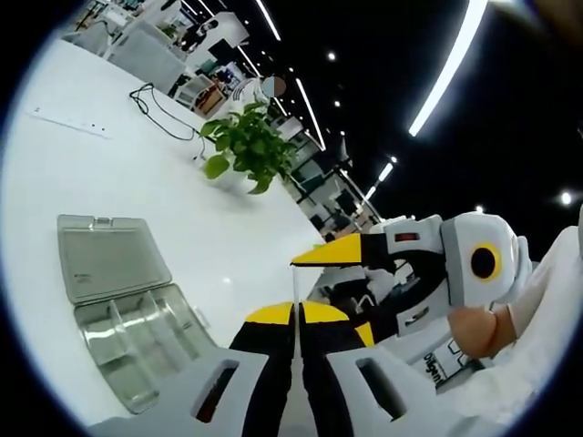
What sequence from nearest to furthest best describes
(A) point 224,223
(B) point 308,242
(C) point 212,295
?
(C) point 212,295
(A) point 224,223
(B) point 308,242

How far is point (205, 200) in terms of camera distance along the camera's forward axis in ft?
1.68

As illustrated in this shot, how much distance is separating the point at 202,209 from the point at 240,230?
0.480 feet

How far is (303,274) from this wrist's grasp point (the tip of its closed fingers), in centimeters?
68.8

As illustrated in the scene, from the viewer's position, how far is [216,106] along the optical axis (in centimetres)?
375.9

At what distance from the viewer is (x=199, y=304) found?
0.902ft

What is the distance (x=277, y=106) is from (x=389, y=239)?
6.23 meters

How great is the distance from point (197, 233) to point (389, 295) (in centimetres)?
271.1

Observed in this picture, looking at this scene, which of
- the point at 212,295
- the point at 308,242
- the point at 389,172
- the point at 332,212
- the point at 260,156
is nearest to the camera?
the point at 212,295

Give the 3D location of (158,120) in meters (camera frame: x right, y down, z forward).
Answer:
(-0.508, -0.360, 0.512)

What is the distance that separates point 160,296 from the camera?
0.20 metres

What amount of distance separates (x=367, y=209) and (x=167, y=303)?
5.61 m

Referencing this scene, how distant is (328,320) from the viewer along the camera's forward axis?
0.08m

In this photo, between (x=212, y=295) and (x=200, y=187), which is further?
(x=200, y=187)

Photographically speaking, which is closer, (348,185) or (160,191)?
(160,191)

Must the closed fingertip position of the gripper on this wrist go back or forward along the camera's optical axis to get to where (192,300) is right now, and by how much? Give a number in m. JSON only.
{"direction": "forward", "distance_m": 0.151}

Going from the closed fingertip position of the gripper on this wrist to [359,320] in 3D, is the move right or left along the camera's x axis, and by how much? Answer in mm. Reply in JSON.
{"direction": "right", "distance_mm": 41}

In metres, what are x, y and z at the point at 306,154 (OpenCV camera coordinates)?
(0.320, -1.848, 5.410)

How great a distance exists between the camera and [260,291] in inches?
17.70

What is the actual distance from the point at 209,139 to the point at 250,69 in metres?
5.22

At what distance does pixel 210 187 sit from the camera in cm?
59.1

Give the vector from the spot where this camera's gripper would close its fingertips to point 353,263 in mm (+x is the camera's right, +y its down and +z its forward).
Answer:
(36, -27, 8)

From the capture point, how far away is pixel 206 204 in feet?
1.65

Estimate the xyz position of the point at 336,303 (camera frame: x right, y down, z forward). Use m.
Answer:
(0.615, 1.294, 2.634)

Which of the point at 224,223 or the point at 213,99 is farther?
the point at 213,99

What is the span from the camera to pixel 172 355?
0.538ft

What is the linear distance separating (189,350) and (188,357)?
1.1cm
